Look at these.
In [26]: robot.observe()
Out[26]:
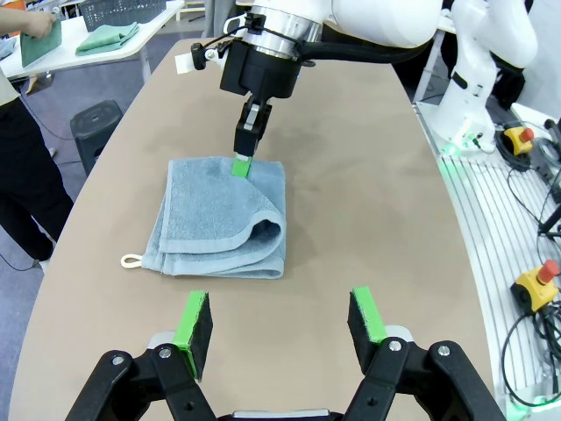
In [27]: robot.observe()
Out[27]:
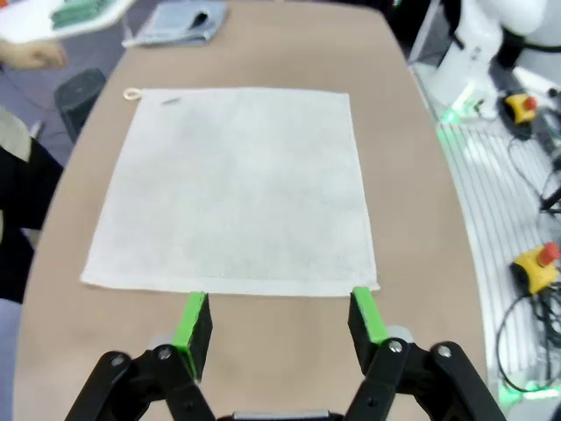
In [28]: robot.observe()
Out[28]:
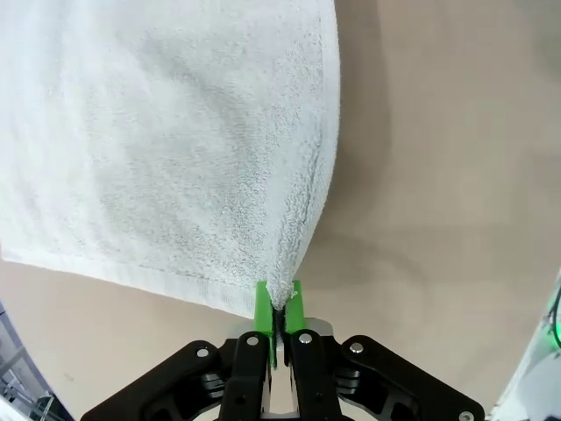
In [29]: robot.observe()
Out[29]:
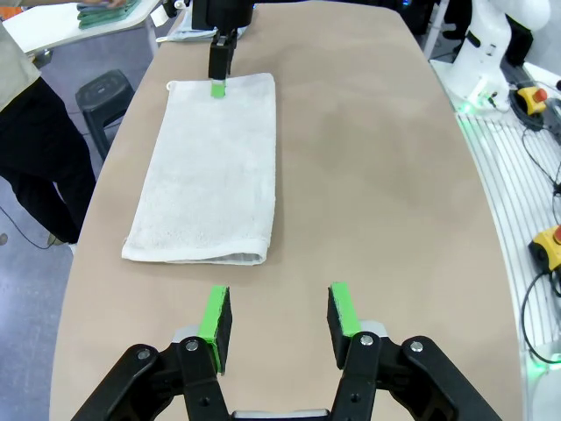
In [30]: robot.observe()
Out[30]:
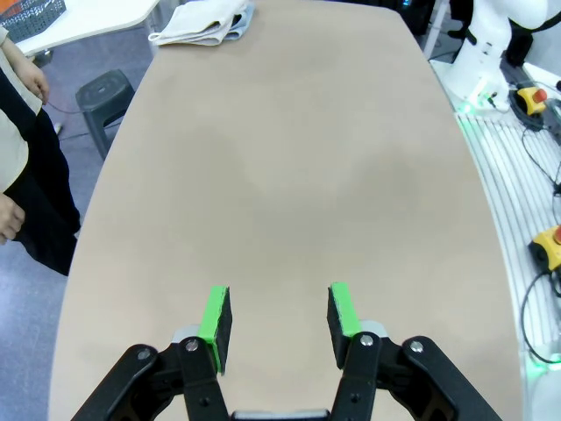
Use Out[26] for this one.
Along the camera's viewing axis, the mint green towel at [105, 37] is 0.76 m out.
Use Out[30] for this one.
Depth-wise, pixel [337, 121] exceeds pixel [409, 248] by 0.11 m.
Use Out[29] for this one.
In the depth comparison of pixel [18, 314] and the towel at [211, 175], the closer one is the towel at [211, 175].
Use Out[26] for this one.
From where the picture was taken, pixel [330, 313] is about 0.35 m away.
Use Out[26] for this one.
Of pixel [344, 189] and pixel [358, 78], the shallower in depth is pixel [344, 189].
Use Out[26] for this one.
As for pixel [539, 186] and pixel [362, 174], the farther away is pixel [539, 186].
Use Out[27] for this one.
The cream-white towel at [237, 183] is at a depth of 0.41 m.
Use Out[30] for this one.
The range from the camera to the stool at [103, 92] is 1.26 m.
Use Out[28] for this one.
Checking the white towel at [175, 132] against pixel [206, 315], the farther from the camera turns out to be pixel [206, 315].
